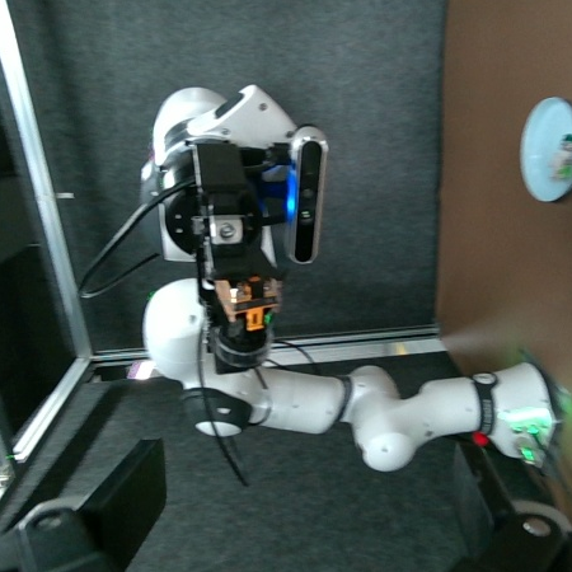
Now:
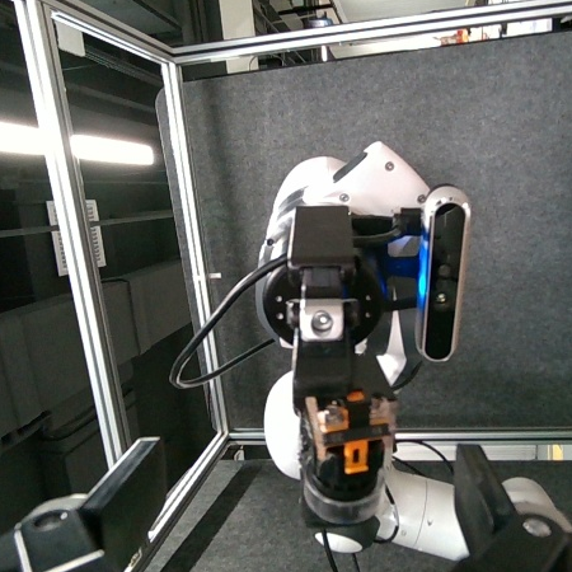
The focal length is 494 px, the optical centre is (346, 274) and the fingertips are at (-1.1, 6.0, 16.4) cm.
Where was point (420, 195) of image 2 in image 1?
[288, 131]
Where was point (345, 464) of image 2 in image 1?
[247, 325]
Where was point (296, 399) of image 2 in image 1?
[203, 290]
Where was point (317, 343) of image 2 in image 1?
[223, 246]
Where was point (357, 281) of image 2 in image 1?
[245, 202]
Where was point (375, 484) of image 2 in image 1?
[265, 342]
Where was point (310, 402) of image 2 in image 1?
[222, 285]
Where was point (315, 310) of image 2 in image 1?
[222, 223]
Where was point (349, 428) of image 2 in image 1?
[251, 300]
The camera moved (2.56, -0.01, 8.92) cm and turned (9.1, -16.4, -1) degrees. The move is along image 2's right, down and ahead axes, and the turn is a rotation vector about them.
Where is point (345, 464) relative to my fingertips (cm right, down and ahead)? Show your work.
In image 1: (247, 325)
Lens distortion: small
Corrected for the turn = (247, 325) rotated by (-9.1, 16.4, 1) degrees = (388, 405)
Parallax in y = 405 − 464 = -59 px
Pixels from centre = 405 − 274 = 131 px
Depth = (focal length × move down − pixels from centre × move ahead) ÷ parallax = (494 × (-0.01) − 131 × 8.92) ÷ (-59) = (-4.94 − 1168.52) ÷ (-59) = -1173.46 ÷ (-59) = 19.9 cm
Right of the camera = (x − centre x) × depth ÷ focal length = (345 − 346) × 19.9 ÷ 494 = 0.0 cm
Down from the camera = (y − centre y) × depth ÷ focal length = (464 − 274) × 19.9 ÷ 494 = 7.7 cm
From the fingertips = (right, down, depth) − fingertips = (0.0, 7.7, 19.9) − (-1.1, 6.0, 16.4) = (1.1, 1.7, 3.5) cm
Between the fingers? no
